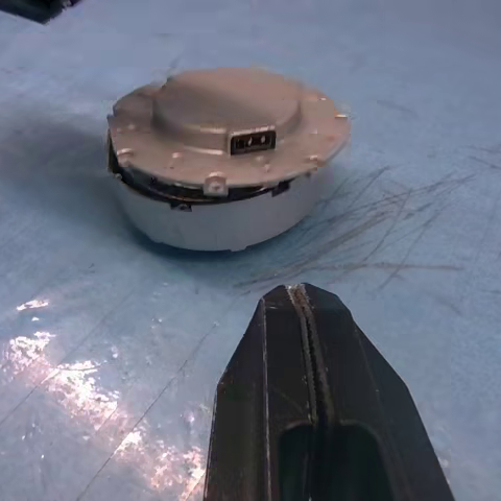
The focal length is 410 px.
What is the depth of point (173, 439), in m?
0.128
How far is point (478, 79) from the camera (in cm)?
27.0
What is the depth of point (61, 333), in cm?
15.4
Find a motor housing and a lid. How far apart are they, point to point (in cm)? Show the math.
Motor housing: pixel (220, 213), depth ~ 14.7 cm
Lid: pixel (231, 121), depth ~ 15.1 cm
Gap in the image plane ~ 3.4 cm
Depth gap = 15.1 - 14.7 = 0.4 cm
Distance = sqrt(gap in the image plane**2 + depth gap**2) = sqrt(3.4**2 + 0.4**2) = 3.4 cm
